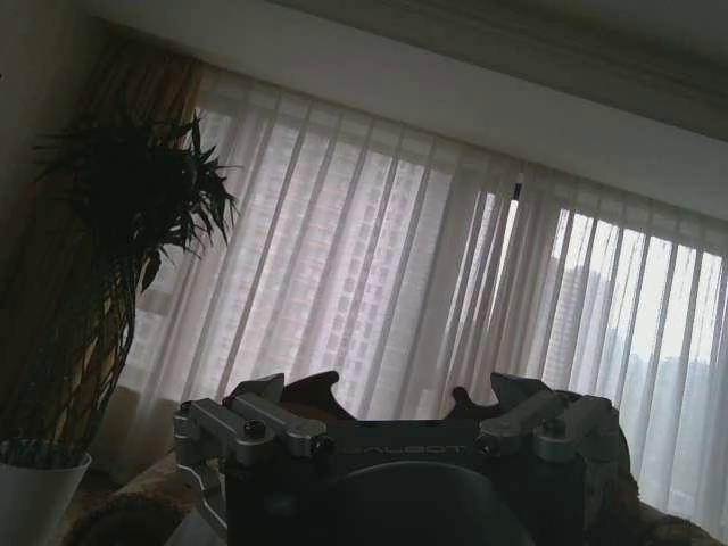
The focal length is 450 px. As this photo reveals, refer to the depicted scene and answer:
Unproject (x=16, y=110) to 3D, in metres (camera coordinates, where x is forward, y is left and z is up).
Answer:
(2.004, 1.570, 0.752)

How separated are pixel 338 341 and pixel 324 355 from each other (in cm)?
10.5

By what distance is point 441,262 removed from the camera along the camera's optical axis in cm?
259.2

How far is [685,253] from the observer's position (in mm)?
2753

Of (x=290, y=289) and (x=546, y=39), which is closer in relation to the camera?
(x=546, y=39)

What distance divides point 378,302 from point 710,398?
2.051 meters

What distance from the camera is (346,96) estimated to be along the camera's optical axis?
7.823 ft

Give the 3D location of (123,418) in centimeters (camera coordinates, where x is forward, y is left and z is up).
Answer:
(236.3, 128.5, -74.3)

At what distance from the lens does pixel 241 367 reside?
241.4 cm

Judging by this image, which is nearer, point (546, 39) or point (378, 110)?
point (546, 39)

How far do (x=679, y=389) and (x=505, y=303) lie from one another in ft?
3.783

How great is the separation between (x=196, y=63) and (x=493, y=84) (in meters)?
1.638

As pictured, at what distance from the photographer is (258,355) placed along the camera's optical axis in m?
2.430

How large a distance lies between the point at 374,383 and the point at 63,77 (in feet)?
7.290

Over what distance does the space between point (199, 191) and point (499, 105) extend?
1382 mm

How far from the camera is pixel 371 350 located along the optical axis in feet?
8.154

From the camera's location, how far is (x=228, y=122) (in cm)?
260.1

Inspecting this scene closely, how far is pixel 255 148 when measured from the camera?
8.509ft

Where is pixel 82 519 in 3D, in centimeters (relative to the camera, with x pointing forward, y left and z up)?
(89.4, 57.0, -48.6)

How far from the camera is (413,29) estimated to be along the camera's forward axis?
5.831 ft

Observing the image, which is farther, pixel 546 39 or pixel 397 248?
pixel 397 248
